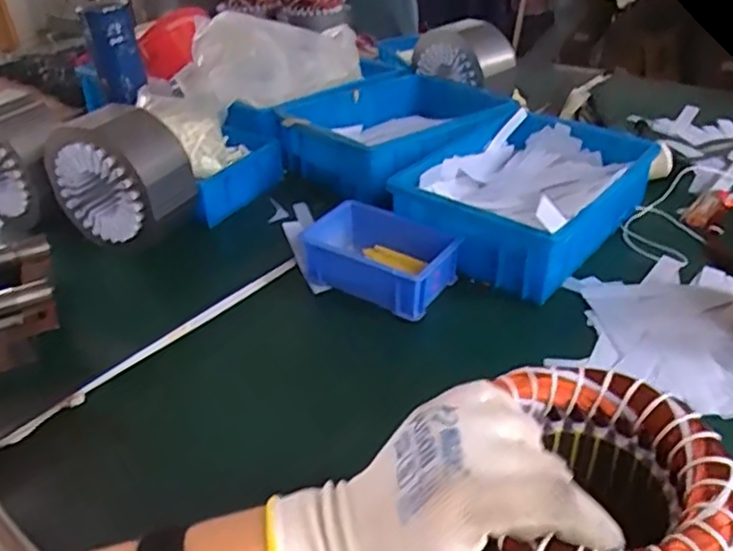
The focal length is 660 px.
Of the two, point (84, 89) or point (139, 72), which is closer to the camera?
point (139, 72)

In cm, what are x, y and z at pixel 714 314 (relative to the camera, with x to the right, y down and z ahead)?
(32.8, 3.7, 61.8)

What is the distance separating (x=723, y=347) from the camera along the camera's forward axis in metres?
0.583

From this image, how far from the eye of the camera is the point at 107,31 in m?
0.848

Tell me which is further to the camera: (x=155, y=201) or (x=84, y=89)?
(x=84, y=89)

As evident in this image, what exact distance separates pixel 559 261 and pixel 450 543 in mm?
414

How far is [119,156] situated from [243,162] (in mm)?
158

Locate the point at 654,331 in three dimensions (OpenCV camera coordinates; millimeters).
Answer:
(265, 51, 603)

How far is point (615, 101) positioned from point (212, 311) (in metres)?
0.792

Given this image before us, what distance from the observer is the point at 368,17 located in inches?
65.36

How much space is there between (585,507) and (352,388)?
411 mm

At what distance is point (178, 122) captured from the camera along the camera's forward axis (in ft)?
2.643

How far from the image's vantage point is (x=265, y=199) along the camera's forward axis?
0.863m

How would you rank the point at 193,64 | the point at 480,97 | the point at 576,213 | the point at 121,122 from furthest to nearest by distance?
the point at 480,97 > the point at 193,64 > the point at 121,122 > the point at 576,213

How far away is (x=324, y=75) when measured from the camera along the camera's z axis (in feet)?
2.971

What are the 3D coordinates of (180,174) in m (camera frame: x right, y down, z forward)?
(-0.205, -0.110, 0.721)

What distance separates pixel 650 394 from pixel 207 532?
23.4 centimetres

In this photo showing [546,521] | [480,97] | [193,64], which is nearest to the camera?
[546,521]

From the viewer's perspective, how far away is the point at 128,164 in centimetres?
69.2

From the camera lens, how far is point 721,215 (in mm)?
776

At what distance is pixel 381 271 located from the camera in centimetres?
61.3

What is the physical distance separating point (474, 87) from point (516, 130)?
0.403 ft

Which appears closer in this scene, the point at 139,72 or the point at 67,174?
the point at 67,174
